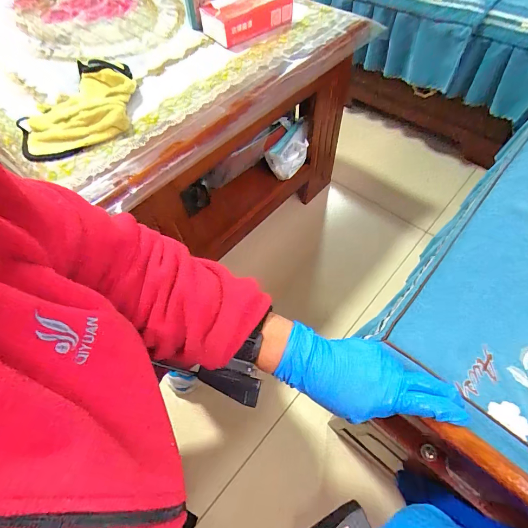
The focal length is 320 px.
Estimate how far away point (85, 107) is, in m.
0.53
